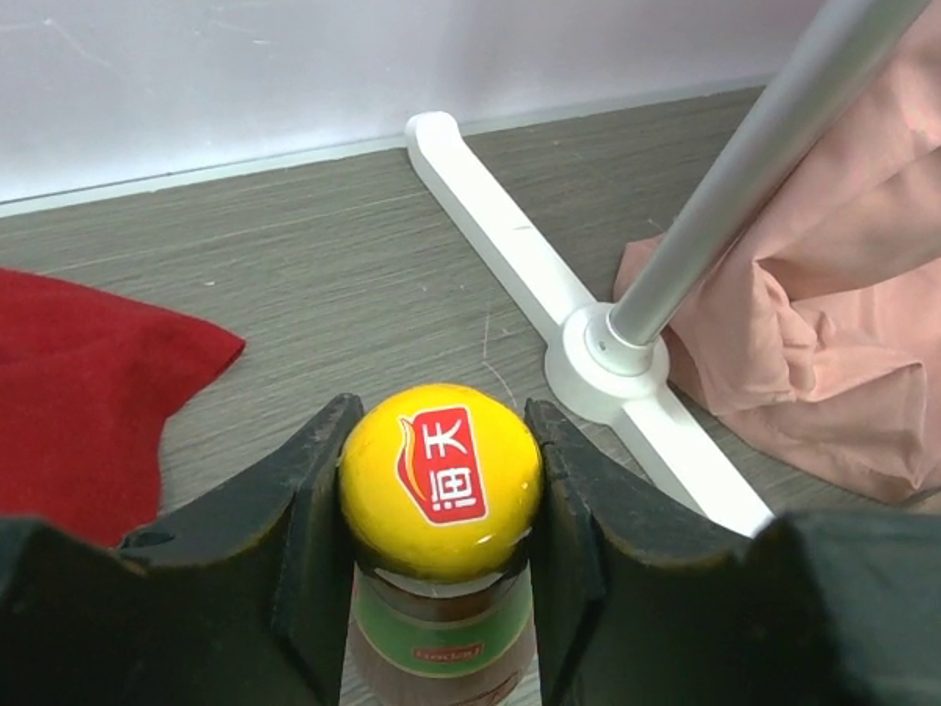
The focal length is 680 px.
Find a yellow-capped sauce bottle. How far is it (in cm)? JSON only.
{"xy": [440, 454], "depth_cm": 10.3}
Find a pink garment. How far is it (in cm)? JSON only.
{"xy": [819, 338], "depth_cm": 29.8}
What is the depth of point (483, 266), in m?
0.380
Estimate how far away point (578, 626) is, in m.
0.079
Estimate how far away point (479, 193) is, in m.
0.384
